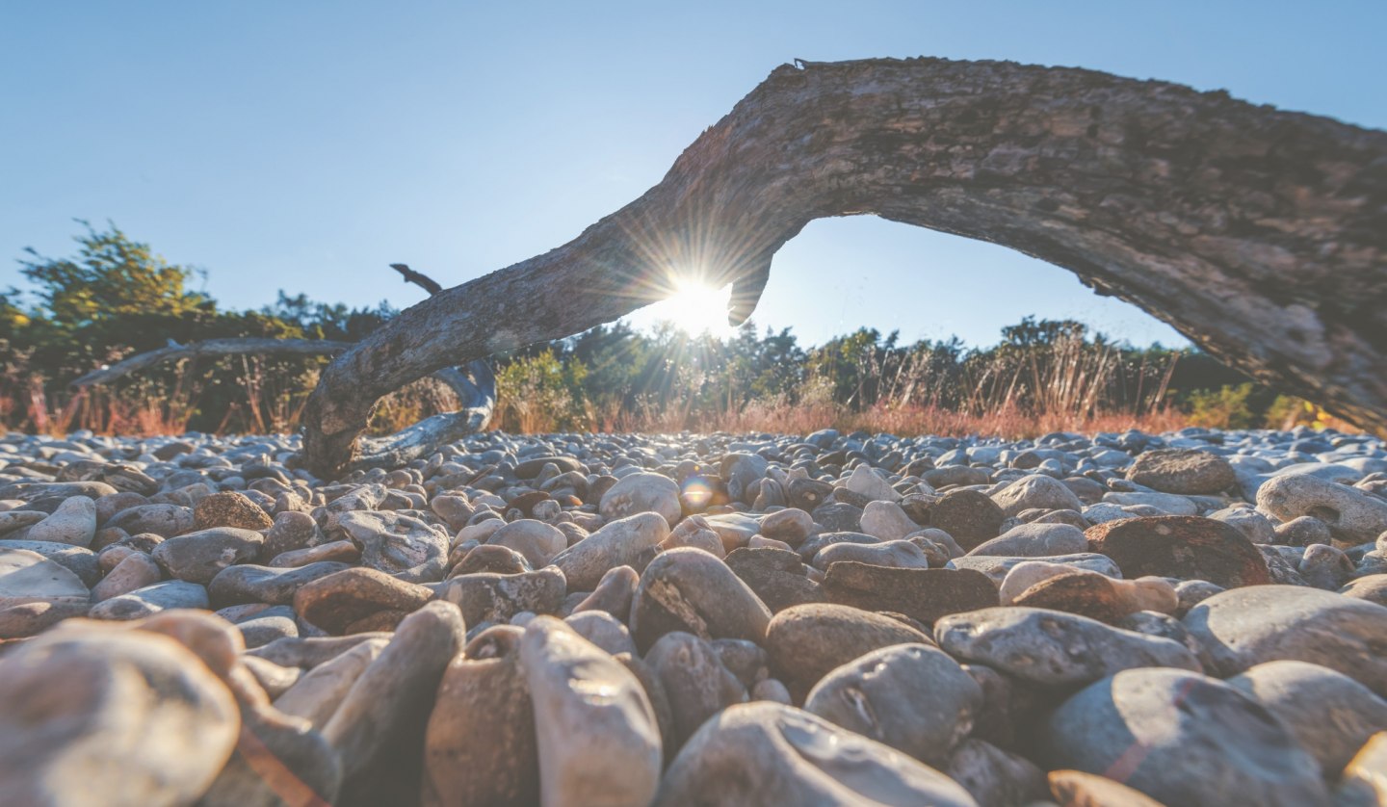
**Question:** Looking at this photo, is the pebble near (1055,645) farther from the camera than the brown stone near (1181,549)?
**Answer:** No

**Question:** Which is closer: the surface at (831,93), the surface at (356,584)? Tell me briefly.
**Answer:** Closer: the surface at (356,584)

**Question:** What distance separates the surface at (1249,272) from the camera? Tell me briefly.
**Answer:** Depth: 9.8 inches.

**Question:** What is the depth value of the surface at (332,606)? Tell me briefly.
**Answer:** Somewhere near 10.5 inches.

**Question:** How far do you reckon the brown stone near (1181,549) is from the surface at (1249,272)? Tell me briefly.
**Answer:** About 5.0 inches.

